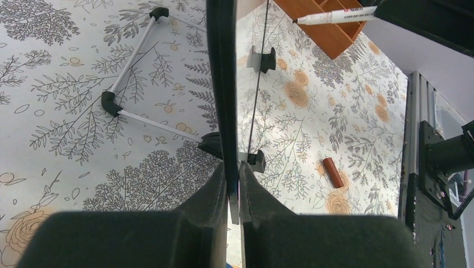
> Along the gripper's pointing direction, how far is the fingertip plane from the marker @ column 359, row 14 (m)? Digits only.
0.13
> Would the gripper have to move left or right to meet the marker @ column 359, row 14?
right
